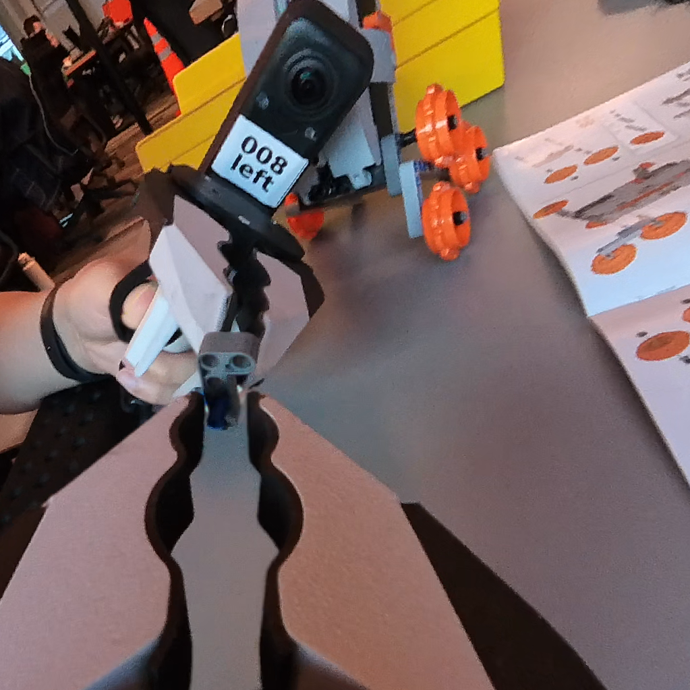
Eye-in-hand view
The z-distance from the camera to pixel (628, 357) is 9 in.
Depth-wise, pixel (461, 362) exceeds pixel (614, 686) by 5 in.
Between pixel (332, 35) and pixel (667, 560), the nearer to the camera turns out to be pixel (667, 560).
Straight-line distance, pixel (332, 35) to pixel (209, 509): 8 in.
